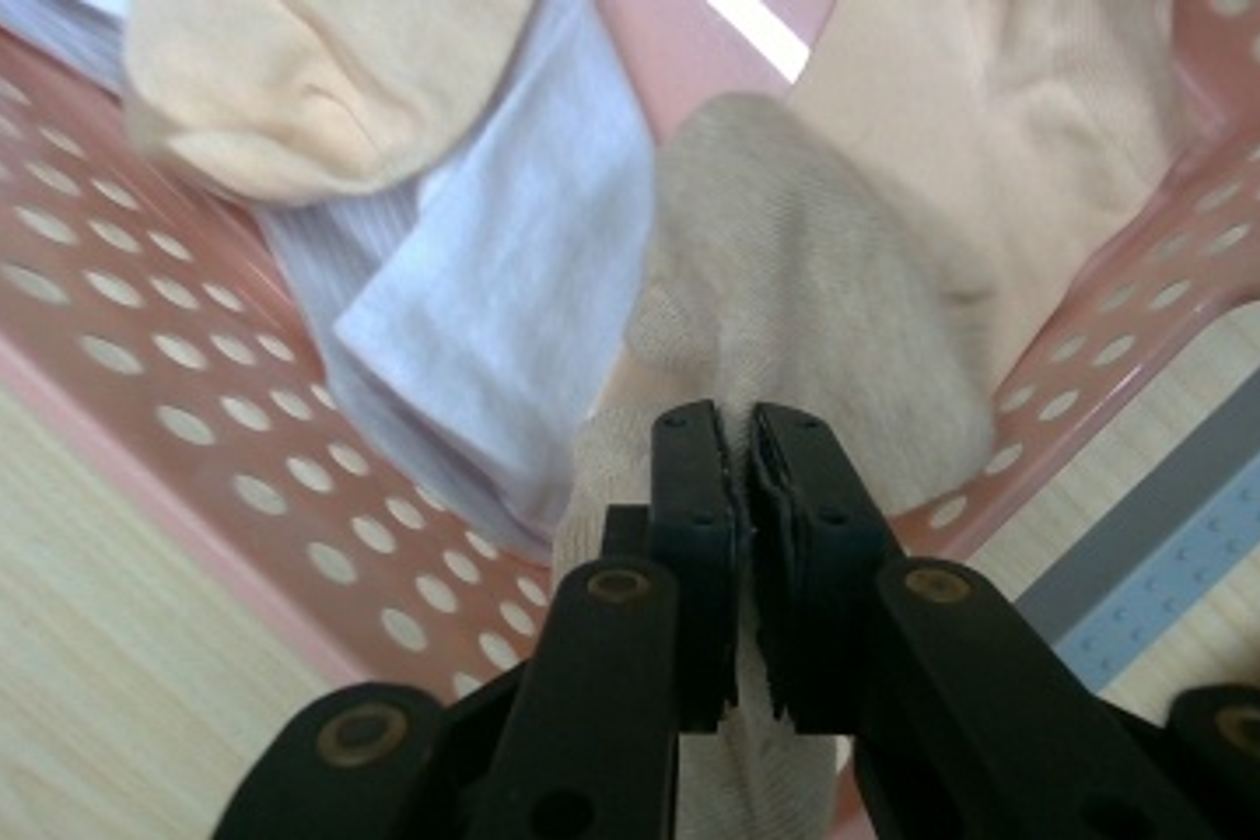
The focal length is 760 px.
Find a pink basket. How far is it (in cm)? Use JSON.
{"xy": [103, 285], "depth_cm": 12.8}
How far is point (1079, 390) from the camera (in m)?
0.146
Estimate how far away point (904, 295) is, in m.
0.149
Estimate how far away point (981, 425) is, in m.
0.151
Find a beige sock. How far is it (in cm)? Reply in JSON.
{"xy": [299, 99], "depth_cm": 15.6}
